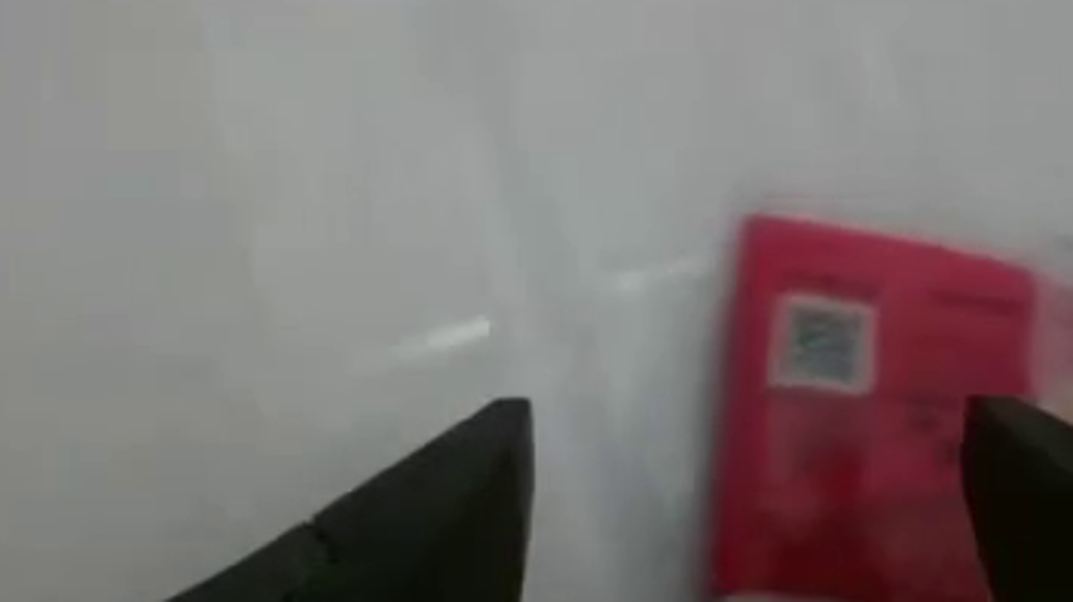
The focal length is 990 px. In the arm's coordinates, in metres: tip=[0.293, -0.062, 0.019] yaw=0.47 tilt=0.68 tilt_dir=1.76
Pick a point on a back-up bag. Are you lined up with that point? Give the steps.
Back-up bag: pixel (891, 462)
Spot straight below the gripper: (696, 449)
Offset right in the picture ≈ 0.022 m
Offset up in the picture ≈ -0.002 m
Picture right, in the arm's axes = (cos(yaw), sin(yaw)) = (cos(0.47), sin(0.47)) = (0.892, 0.453)
Picture up, in the arm's axes = (-sin(yaw), cos(yaw)) = (-0.453, 0.892)
Move = offset right × picture right + offset up × picture up = 0.022 × (0.892, 0.453) + (-0.002) × (-0.453, 0.892) = (0.021, 0.008) m
Goal = tip + move = (0.293, -0.062) + (0.021, 0.008) = (0.314, -0.054) m
Length of the move = √(0.021² + 0.008²) = 0.022 m
Lined up (within 0.02 m)? 0.022 ≥ 0.02, so no
